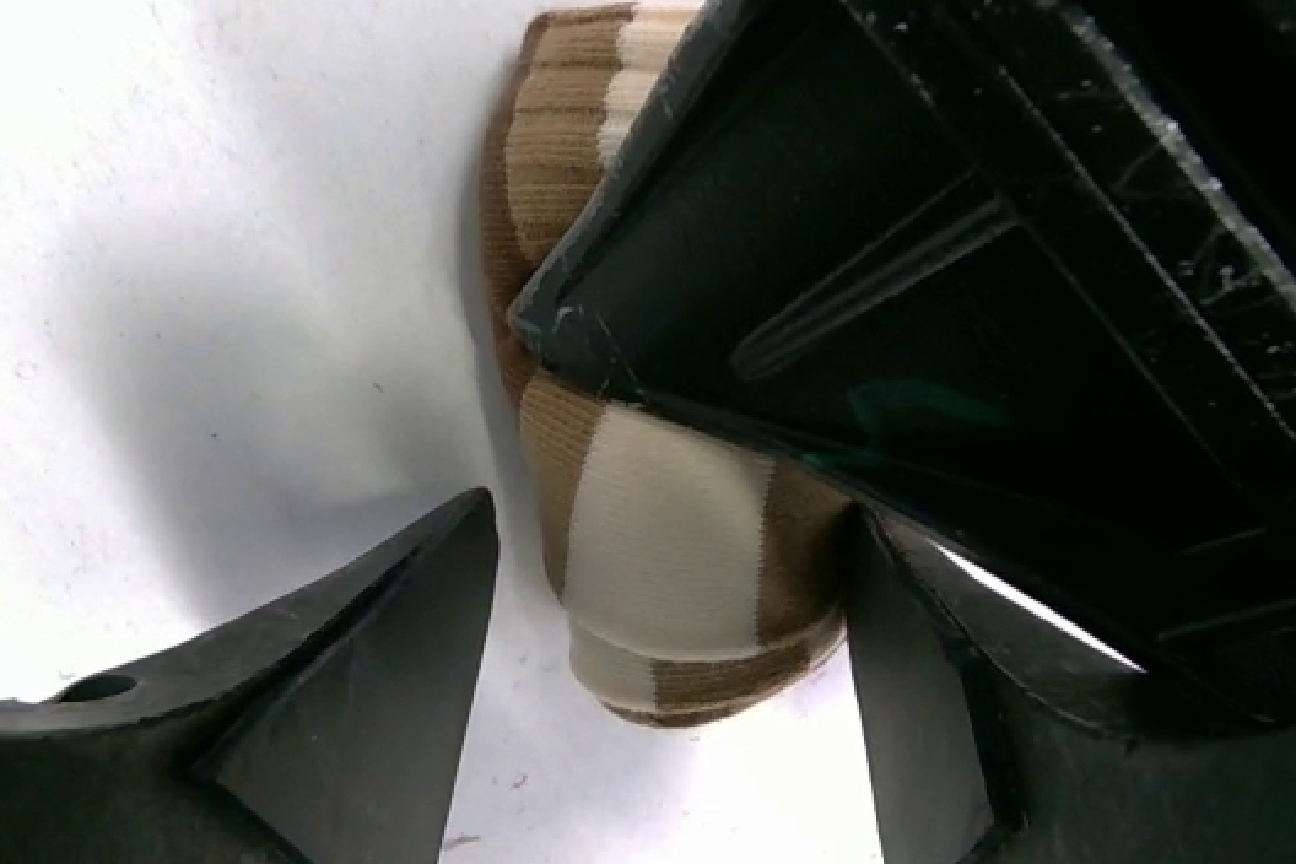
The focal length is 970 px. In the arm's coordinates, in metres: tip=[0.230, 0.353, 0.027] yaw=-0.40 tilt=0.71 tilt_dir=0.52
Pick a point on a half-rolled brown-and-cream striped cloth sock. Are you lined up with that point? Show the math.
Half-rolled brown-and-cream striped cloth sock: at (688, 548)
Where the gripper would land if lowered straight down: (665, 517)
Error right in the image ≈ -0.011 m (measured in the arm's xy plane; from this camera angle, the point appears right of the landing spot)
Error up in the image ≈ 0.011 m (measured in the arm's xy plane; from this camera angle, the point appears below the landing spot)
Image right, in the arm's axes = (cos(yaw), sin(yaw)) = (cos(-0.40), sin(-0.40)) = (0.921, -0.389)
Image up, in the arm's axes = (-sin(yaw), cos(yaw)) = (0.389, 0.921)
Move = error right × image right + error up × image up = -0.011 × (0.921, -0.389) + 0.011 × (0.389, 0.921) = (-0.006, 0.014) m
Goal = tip + move = (0.230, 0.353) + (-0.006, 0.014) = (0.224, 0.367) m
Distance to move = √((-0.006)² + 0.014²) = 0.015 m
Lined up (within 0.02 m)? 0.015 < 0.02, so yes
